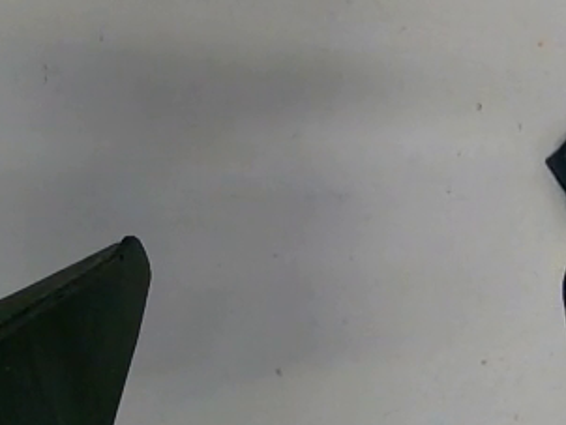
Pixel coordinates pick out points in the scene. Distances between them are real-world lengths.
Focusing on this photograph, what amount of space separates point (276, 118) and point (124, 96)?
0.184ft

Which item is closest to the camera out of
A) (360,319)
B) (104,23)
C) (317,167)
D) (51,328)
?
(51,328)

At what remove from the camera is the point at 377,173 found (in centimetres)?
30.3

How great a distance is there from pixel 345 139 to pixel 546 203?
0.12m

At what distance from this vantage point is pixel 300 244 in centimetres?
29.8

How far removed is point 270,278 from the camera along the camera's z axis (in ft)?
0.97

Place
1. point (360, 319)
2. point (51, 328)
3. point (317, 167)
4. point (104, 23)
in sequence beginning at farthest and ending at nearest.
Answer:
point (360, 319), point (317, 167), point (104, 23), point (51, 328)

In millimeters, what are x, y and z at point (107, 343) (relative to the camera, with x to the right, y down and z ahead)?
(-30, 23, 135)

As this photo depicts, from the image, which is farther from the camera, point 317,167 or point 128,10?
point 317,167

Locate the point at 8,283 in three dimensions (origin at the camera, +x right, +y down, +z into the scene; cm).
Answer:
(-9.0, 2.3, 25.9)

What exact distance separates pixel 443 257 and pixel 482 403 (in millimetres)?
85

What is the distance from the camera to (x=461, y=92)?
31.0cm

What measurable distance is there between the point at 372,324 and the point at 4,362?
0.23 meters

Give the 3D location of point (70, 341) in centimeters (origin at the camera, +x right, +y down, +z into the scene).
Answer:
(-3.3, 2.0, 12.1)

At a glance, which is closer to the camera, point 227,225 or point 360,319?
point 227,225

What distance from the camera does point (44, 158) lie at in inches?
9.98

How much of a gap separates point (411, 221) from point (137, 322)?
0.18m

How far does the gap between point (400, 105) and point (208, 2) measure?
0.292 ft

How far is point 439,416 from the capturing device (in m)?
0.35

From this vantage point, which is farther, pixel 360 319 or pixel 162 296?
pixel 360 319

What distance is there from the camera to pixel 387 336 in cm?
32.5

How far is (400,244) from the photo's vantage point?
12.44 inches

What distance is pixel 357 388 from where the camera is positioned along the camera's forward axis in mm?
325
